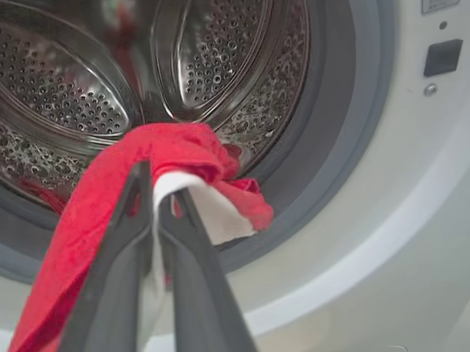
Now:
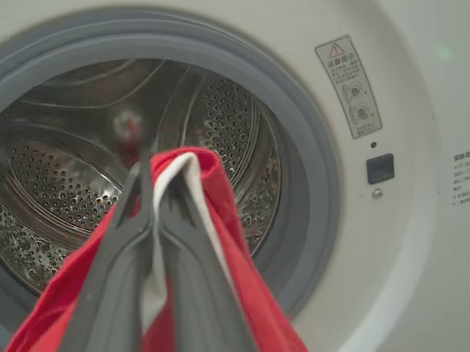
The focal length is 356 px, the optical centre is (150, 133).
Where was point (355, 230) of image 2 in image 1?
[391, 132]
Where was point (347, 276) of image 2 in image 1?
[370, 183]
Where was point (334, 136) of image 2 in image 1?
[399, 8]
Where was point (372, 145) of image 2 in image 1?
[442, 25]
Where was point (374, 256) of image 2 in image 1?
[407, 163]
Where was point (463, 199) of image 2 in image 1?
out of view
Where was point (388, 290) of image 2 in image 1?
[411, 201]
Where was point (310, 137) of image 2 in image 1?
[371, 5]
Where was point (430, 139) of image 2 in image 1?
out of view
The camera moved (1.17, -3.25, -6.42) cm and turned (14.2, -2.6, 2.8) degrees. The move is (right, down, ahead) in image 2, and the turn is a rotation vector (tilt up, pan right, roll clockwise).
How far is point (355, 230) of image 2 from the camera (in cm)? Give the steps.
Match in image 1: (391, 132)
Lens distortion: small
With the camera's turn undone = (391, 132) rotated by (-14.2, 2.6, -2.8) degrees = (424, 210)
Shift in x = 424 - 355 = 69 px
Pixels from centre = 424 - 150 = 274 px
Depth = (focal length · move right - pixels from centre · move ahead) / shift = (356 · 1.17 - 274 · (-6.42)) / 69 = (416.52 - (-1759.08)) / 69 = 2175.6 / 69 = 31.5 cm
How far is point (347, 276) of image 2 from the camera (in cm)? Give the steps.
Match in image 1: (370, 183)
Lens distortion: small
With the camera's turn undone = (370, 183) rotated by (-14.2, 2.6, -2.8) degrees = (414, 269)
Shift in x = 414 - 347 = 67 px
Pixels from centre = 414 - 150 = 264 px
Depth = (focal length · move right - pixels from centre · move ahead) / shift = (356 · 1.17 - 264 · (-6.42)) / 67 = (416.52 - (-1694.88)) / 67 = 2111.4 / 67 = 31.5 cm
